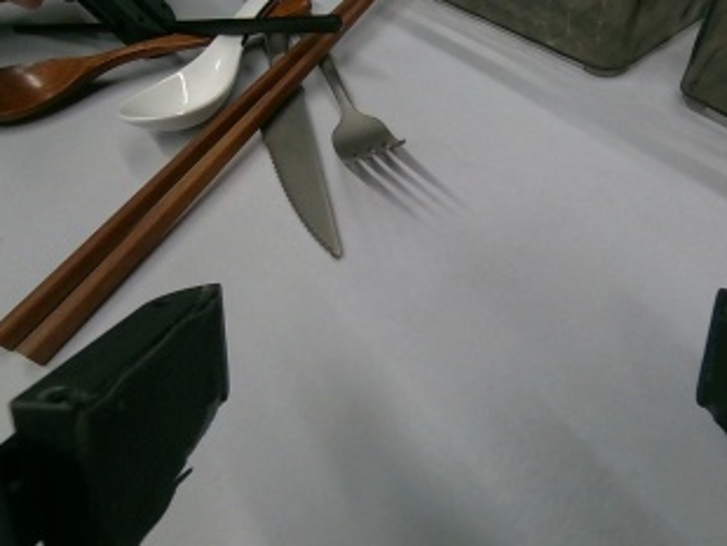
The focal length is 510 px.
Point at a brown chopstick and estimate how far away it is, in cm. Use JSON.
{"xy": [83, 282], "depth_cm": 17.5}
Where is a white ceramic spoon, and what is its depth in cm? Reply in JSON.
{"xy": [181, 101], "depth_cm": 22.3}
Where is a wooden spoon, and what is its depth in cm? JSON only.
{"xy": [1, 94], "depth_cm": 24.6}
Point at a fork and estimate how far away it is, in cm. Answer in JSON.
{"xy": [364, 139], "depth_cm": 20.4}
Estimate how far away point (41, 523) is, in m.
0.055
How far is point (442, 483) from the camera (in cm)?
12.4
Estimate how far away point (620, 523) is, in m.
0.114
